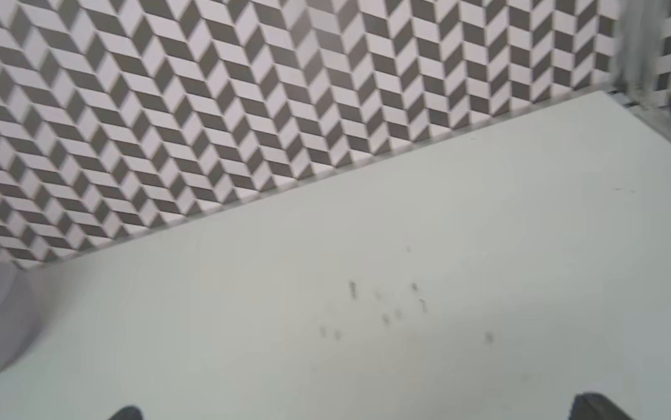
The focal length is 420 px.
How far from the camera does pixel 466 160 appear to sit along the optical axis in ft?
1.502

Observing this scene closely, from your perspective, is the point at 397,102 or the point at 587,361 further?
the point at 397,102

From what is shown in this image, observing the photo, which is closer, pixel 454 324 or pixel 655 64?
pixel 454 324

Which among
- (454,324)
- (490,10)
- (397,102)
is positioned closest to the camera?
(454,324)

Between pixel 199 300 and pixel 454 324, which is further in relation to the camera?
pixel 199 300

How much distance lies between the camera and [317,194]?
475 mm

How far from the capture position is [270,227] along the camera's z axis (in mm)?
453

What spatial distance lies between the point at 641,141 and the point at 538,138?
3.58 inches

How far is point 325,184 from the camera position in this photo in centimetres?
48.5

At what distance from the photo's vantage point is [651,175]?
39.6 centimetres

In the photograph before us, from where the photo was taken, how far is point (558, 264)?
0.347 m

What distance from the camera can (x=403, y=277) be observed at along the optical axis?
0.368 m

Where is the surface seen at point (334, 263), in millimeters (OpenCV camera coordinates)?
(-1, 45, 398)

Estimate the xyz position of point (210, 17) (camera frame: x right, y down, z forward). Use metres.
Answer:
(-0.124, -0.178, 0.398)

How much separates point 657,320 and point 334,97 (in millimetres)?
333

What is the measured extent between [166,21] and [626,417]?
43.7 centimetres

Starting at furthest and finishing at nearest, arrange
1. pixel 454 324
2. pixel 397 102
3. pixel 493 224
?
pixel 397 102 → pixel 493 224 → pixel 454 324

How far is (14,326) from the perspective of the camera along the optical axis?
1.320ft

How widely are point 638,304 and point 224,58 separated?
0.403 m

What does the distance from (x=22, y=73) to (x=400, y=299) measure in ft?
1.390

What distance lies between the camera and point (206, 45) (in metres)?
0.414

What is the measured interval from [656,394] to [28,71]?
1.863 feet

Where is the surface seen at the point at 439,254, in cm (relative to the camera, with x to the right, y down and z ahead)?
(9.1, 3.5, 37.9)
